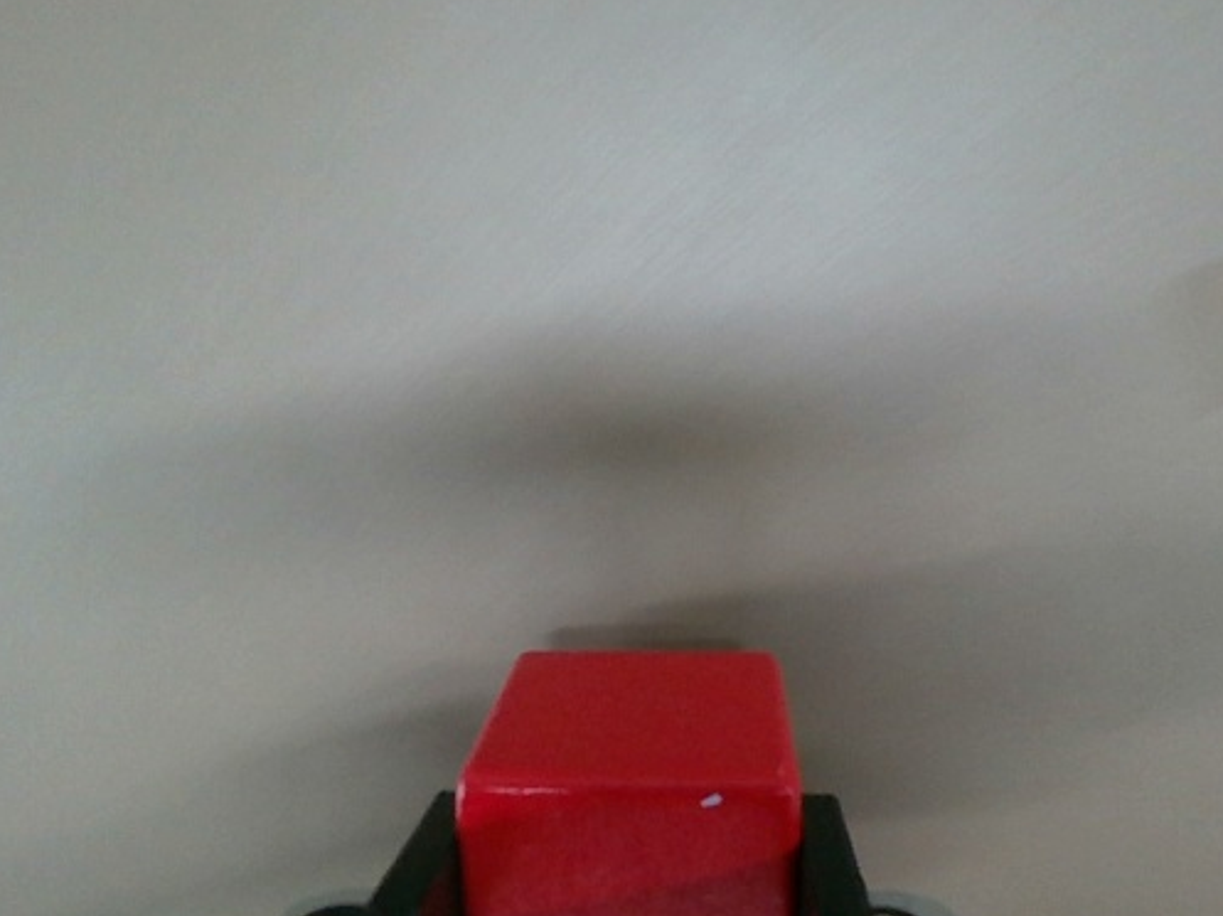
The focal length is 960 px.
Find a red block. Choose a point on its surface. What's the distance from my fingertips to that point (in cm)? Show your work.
Where the fingertips would meet: pixel (634, 844), depth ≈ 16.4 cm
Red block: pixel (628, 794), depth ≈ 13.7 cm
Forward = object depth − fingertip depth = 13.7 − 16.4 = -2.7 cm
Right of the fingertips ≈ 0.1 cm
Down from the fingertips ≈ -1.7 cm
Distance = √(forward² + right² + down²) = √((-2.7)² + 0.1² + (-1.7)²) = 3.2 cm
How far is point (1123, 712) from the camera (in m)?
0.21
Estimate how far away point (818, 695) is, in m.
0.21
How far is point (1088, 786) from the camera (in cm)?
21.3
